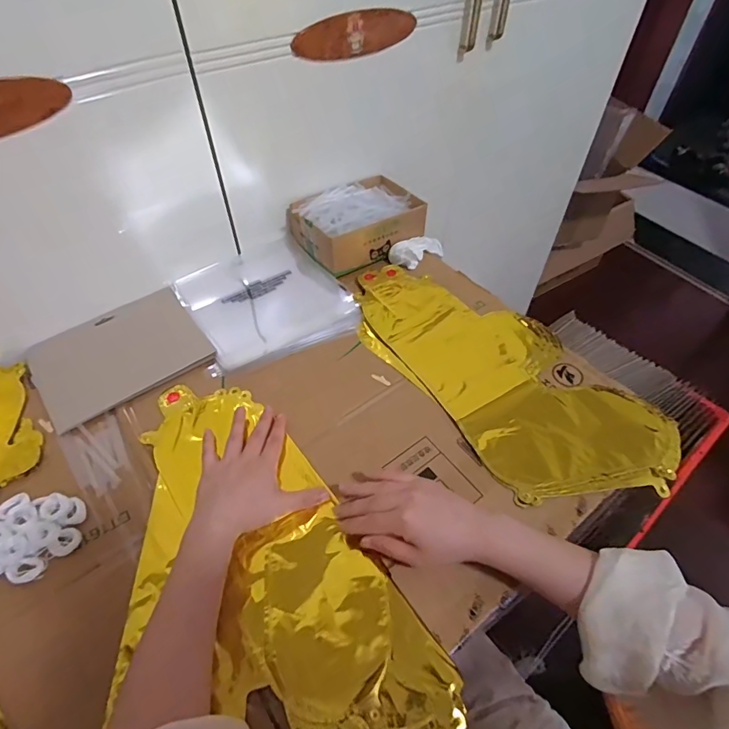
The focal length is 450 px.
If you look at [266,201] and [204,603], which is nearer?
[204,603]

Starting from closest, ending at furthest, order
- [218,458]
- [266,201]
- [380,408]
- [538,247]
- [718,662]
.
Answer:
1. [718,662]
2. [218,458]
3. [380,408]
4. [266,201]
5. [538,247]

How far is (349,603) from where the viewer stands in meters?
0.40

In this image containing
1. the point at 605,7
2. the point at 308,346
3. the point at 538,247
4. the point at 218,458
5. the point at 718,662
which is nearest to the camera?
the point at 718,662

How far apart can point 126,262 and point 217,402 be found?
1.008 feet

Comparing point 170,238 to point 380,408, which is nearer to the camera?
point 380,408

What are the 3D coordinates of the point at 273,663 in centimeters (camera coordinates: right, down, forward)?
(-7.7, 25.3, 37.8)

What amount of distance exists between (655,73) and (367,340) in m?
2.35

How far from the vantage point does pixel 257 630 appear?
15.49 inches

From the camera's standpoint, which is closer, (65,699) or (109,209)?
(65,699)

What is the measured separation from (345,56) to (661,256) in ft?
6.56

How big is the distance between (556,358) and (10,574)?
643 mm

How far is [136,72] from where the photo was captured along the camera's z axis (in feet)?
1.82

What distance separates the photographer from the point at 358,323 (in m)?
0.62

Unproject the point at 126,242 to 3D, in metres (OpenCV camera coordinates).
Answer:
(-0.356, -0.183, 0.670)

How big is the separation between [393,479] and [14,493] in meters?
0.40

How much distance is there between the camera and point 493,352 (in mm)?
595

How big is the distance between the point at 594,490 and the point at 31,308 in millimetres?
740

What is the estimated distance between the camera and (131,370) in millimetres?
582

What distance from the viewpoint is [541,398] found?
1.801 ft

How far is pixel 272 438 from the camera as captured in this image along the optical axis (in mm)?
501

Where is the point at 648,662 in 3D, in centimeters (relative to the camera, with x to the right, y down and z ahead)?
(21.7, 22.8, 34.1)

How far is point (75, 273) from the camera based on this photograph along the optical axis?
2.096 feet
